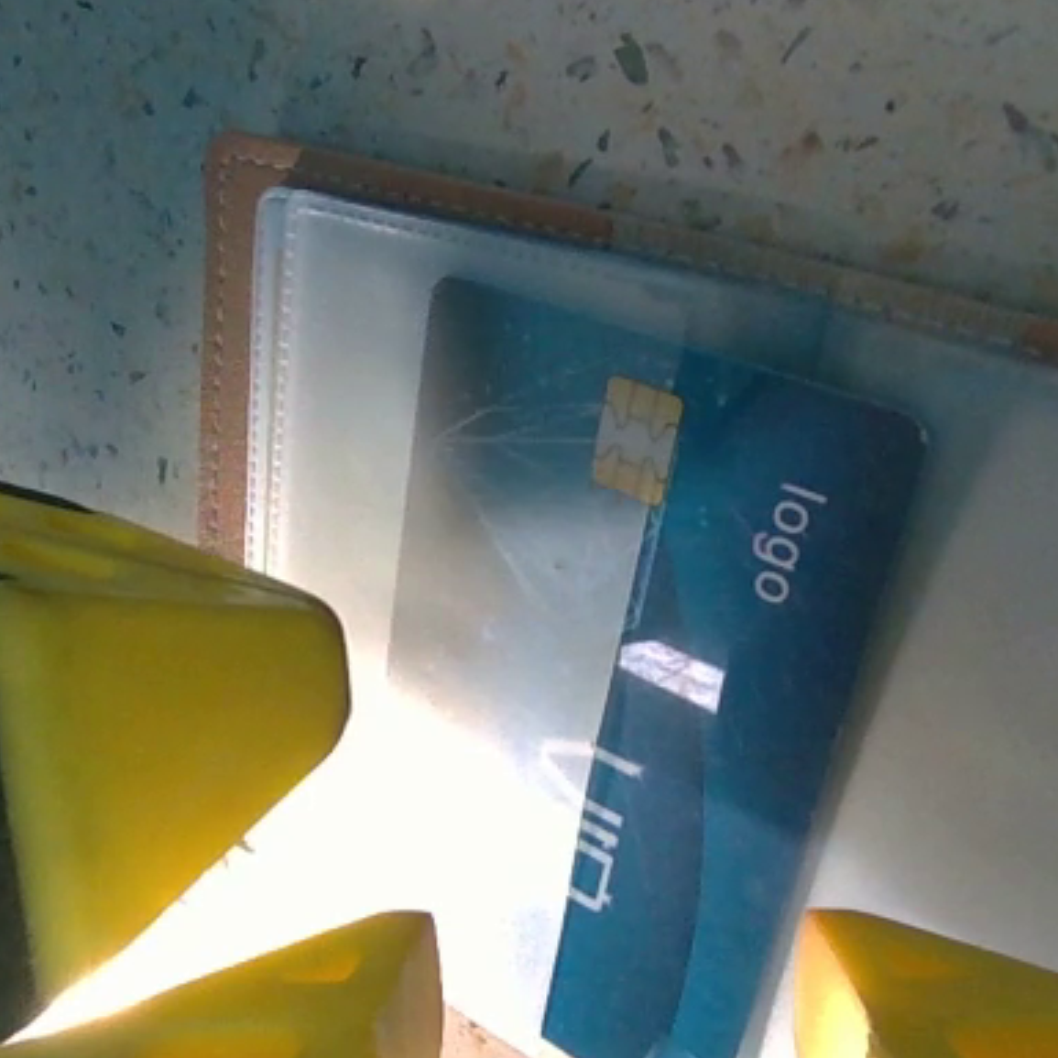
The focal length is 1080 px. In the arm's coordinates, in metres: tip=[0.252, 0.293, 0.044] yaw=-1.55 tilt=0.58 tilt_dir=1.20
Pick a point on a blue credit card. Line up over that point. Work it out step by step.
Blue credit card: pixel (751, 487)
Where the gripper would land: (727, 854)
Gap right in the image ~ 0.003 m
Gap up in the image ~ 0.039 m
Image right, in the arm's axes = (cos(yaw), sin(yaw)) = (cos(-1.55), sin(-1.55)) = (0.021, -1.000)
Image up, in the arm's axes = (-sin(yaw), cos(yaw)) = (1.000, 0.021)
Move = gap right * image right + gap up * image up = 0.003 * (0.021, -1.000) + 0.039 * (1.000, 0.021) = (0.039, -0.002) m
Goal = tip + move = (0.252, 0.293) + (0.039, -0.002) = (0.291, 0.291) m
Distance to move = sqrt(0.039**2 + (-0.002)**2) = 0.039 m
Already lined up (within 0.02 m)? 0.039 >= 0.02, so no
